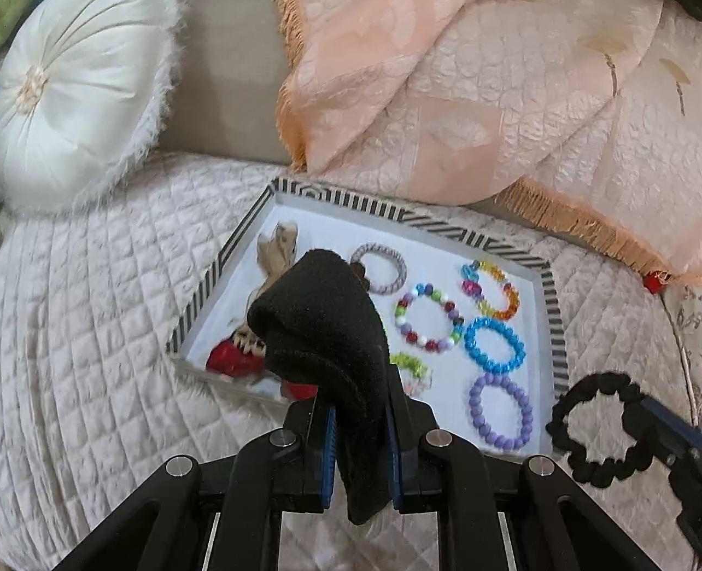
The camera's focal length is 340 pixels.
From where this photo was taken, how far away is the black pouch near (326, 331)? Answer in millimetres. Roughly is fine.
86
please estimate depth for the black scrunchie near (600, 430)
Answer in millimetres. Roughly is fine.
256
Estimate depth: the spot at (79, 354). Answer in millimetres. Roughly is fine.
235
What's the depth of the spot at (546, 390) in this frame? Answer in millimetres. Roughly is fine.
269
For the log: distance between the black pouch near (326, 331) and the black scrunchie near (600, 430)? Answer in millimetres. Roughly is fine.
343
